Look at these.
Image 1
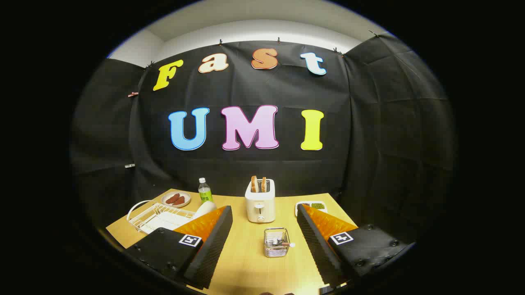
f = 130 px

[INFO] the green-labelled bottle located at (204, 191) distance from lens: 54.5 centimeters.
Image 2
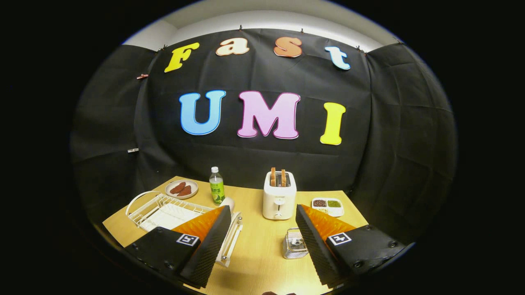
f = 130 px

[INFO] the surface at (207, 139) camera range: 74.0 centimeters.
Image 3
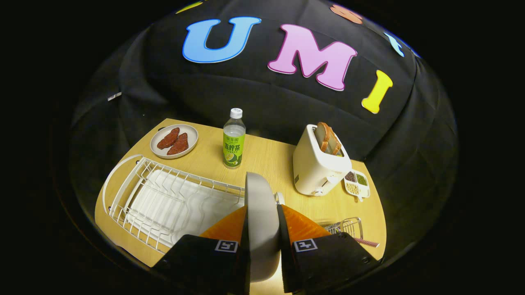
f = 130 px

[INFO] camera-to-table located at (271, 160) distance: 48.7 centimeters.
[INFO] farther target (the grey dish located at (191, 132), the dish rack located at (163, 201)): The grey dish.
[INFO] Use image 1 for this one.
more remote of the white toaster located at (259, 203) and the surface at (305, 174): The surface at (305, 174).
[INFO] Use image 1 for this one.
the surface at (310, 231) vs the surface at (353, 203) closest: The surface at (310, 231).
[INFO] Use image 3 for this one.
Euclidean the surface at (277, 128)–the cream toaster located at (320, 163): 36.6 centimeters.
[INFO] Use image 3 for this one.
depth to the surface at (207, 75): 41.9 centimeters.
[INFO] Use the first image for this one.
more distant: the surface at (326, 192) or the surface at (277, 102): The surface at (326, 192).
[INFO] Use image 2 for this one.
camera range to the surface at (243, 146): 75.4 centimeters.
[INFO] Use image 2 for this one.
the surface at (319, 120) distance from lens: 73.0 centimeters.
